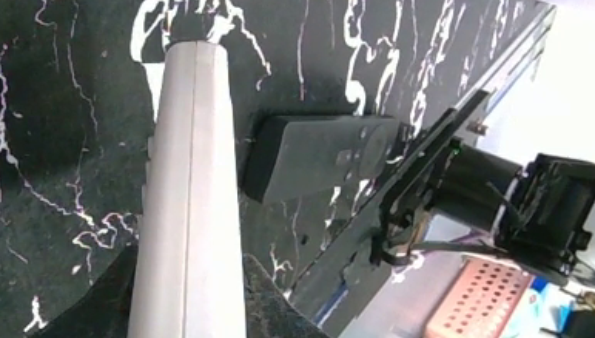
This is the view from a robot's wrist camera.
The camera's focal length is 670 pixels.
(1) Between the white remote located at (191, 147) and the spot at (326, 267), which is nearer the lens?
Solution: The white remote located at (191, 147).
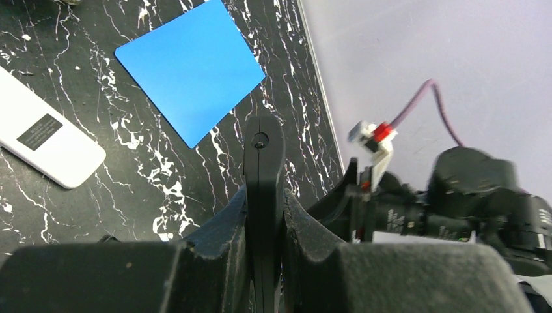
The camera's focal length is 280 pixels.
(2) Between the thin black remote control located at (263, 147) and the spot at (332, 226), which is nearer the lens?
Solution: The thin black remote control located at (263, 147).
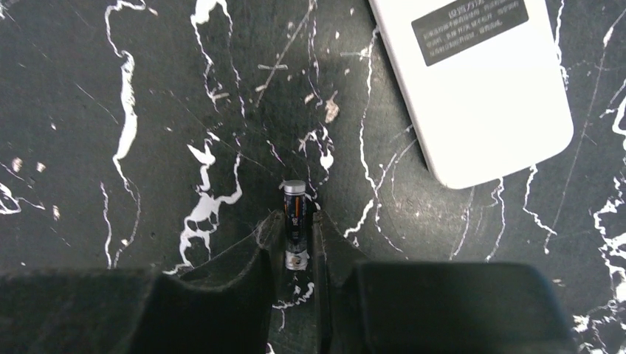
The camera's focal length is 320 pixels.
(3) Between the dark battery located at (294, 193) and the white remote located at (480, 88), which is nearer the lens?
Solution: The white remote.
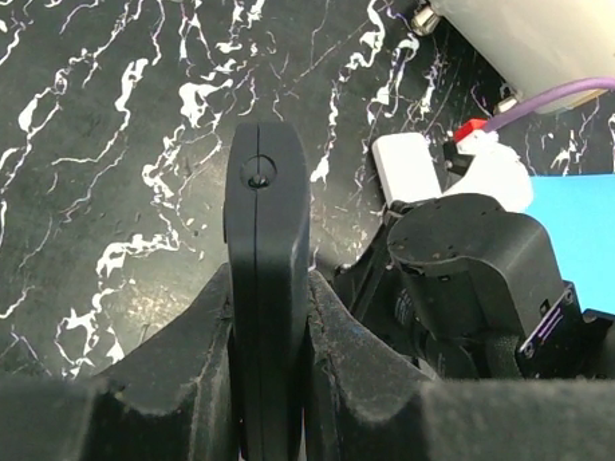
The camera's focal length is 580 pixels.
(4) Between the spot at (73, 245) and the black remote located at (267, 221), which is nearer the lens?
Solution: The black remote located at (267, 221).
